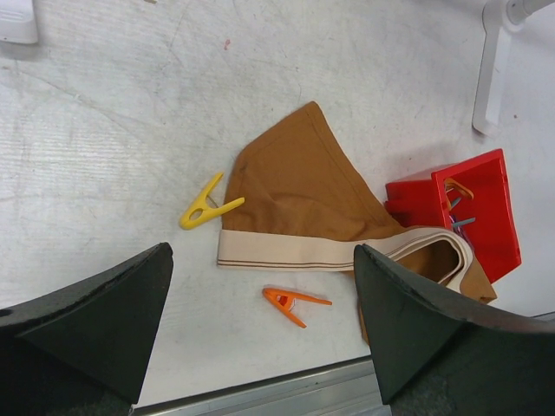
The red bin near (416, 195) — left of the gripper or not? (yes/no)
No.

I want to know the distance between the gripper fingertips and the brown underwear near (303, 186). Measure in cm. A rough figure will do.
21 cm.

